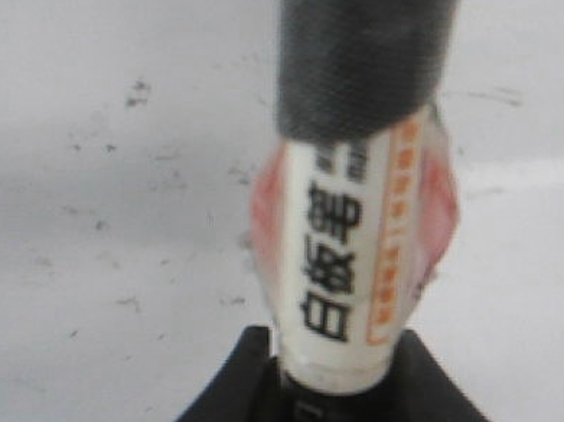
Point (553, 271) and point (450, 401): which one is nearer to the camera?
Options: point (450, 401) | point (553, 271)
point (450, 401)
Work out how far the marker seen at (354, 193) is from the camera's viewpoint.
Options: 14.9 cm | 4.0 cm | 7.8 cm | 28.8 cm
7.8 cm
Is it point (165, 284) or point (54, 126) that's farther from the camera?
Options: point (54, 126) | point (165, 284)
point (165, 284)
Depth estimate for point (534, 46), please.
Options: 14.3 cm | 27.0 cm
14.3 cm
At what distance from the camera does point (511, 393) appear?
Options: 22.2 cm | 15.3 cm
22.2 cm
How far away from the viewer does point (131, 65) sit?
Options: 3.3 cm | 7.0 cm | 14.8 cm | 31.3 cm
14.8 cm
